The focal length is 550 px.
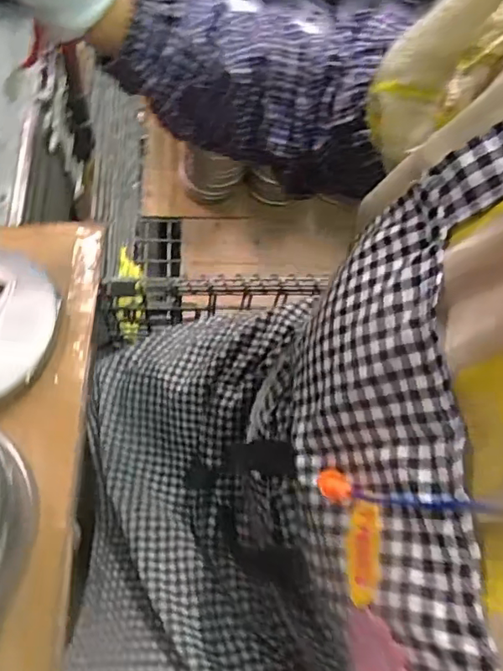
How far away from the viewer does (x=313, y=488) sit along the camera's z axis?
0.315 meters

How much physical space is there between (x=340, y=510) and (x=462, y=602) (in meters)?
0.077

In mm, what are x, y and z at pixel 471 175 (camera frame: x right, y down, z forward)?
(91, -68, 237)

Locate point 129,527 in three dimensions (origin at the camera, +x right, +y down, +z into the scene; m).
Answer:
(-0.131, 0.197, 0.588)

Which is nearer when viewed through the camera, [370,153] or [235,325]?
[370,153]

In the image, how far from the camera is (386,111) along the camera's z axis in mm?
289

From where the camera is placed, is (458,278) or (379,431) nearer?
(458,278)

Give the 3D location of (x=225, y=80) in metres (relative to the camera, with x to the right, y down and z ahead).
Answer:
(-0.018, -0.169, 0.347)

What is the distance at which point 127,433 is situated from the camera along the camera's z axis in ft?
2.143

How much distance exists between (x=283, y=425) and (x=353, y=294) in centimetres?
17.8

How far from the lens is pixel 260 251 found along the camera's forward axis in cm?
117.0

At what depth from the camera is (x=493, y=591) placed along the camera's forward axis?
0.728 ft

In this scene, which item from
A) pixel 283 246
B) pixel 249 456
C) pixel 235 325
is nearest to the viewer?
pixel 249 456

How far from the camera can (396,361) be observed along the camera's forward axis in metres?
0.264

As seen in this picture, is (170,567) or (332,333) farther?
(170,567)

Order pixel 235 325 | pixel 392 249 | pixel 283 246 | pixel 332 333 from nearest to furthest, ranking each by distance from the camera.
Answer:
1. pixel 392 249
2. pixel 332 333
3. pixel 235 325
4. pixel 283 246

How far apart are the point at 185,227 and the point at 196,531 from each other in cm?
72.5

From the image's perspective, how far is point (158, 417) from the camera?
64.3 cm

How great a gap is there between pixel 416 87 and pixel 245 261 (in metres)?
0.887

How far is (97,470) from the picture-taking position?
0.637m

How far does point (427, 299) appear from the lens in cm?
24.8

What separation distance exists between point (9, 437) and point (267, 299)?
1.733 ft
